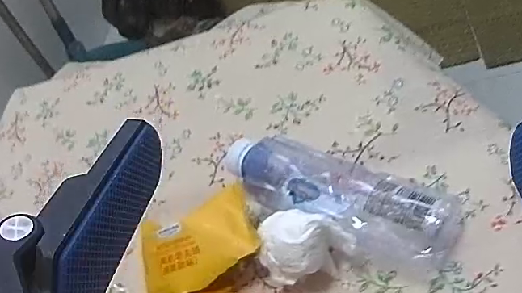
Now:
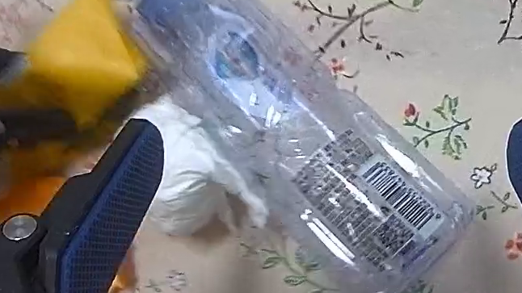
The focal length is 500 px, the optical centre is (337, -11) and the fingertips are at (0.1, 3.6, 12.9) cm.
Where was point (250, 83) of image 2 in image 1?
[316, 200]
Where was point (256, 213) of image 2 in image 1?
[349, 241]
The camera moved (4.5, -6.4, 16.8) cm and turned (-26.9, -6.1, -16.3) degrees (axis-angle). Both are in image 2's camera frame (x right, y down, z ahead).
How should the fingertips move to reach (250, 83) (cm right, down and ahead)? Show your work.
In image 1: (316, 200)
Lens distortion: too large to triangulate
Depth by eye ≈ 17.1 cm
Right of the camera = (x − centre x) × depth / focal length = (250 − 337) × 17.1 / 500 = -3.0 cm
Down from the camera = (y − centre y) × depth / focal length = (83 − (-11)) × 17.1 / 500 = 3.2 cm
Offset = (right, down, depth) − fingertips = (-3.0, 3.2, 17.1) − (0.1, 3.6, 12.9) = (-3.1, -0.4, 4.2) cm
If I closed now, would that point be between the fingertips? no
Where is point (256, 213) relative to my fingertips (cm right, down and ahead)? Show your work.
In image 1: (349, 241)
Lens distortion: too large to triangulate
Depth by eye ≈ 16.1 cm
Right of the camera ≈ -2.8 cm
Down from the camera ≈ 7.9 cm
Offset = (right, down, depth) − fingertips = (-2.8, 7.9, 16.1) − (0.1, 3.6, 12.9) = (-2.9, 4.3, 3.2) cm
If I closed now, would that point be between the fingertips? no
